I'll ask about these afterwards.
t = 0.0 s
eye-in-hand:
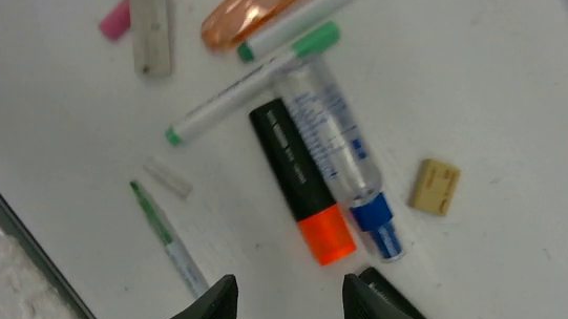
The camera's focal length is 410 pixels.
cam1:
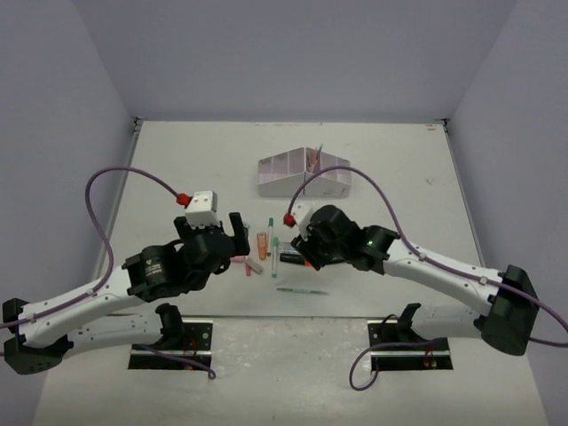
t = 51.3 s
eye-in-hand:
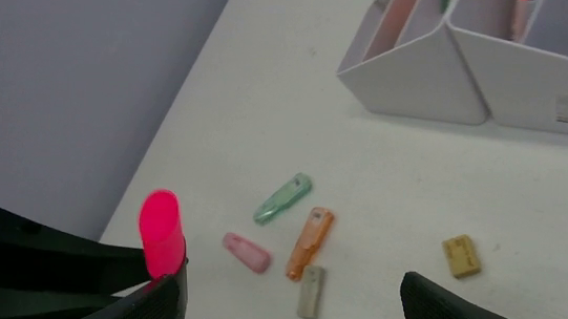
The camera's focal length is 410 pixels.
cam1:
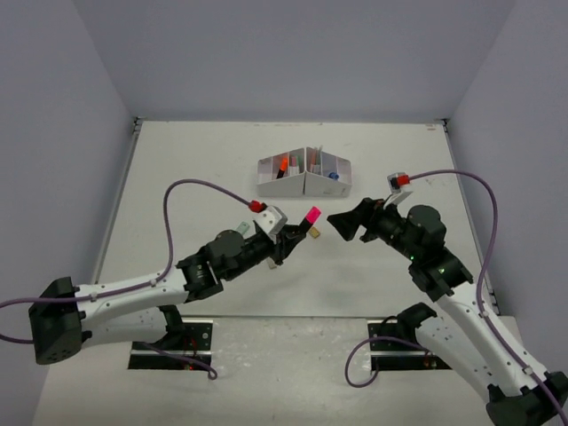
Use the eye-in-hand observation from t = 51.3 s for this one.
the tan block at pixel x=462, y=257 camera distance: 34.6 cm
